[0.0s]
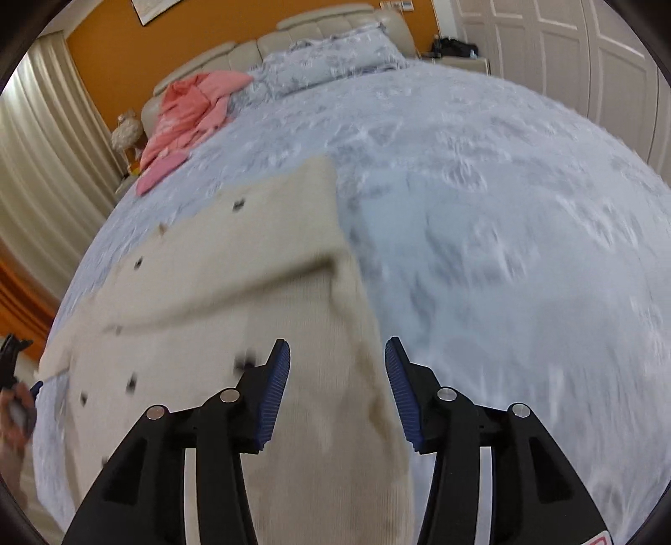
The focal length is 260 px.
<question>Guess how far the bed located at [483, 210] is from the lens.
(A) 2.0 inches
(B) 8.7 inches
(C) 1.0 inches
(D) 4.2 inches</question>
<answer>B</answer>
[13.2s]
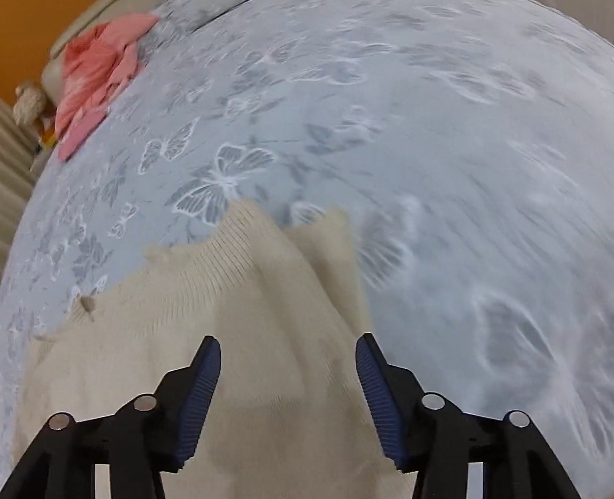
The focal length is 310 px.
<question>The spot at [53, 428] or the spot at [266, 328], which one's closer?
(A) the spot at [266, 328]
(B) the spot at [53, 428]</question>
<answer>B</answer>
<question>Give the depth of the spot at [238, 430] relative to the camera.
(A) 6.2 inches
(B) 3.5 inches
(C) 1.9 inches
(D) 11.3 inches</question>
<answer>A</answer>
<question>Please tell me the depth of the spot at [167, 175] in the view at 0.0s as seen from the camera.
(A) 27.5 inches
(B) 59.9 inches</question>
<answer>A</answer>
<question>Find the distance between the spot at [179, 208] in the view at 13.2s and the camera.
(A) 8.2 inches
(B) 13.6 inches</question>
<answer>B</answer>
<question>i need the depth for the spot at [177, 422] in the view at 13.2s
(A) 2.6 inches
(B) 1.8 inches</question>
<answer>A</answer>
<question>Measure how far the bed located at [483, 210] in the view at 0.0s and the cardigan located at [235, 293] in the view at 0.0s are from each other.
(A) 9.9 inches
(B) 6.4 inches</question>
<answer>A</answer>
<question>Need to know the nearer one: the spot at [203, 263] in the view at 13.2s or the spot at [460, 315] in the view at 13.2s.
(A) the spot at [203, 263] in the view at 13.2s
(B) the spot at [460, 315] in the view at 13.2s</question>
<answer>B</answer>
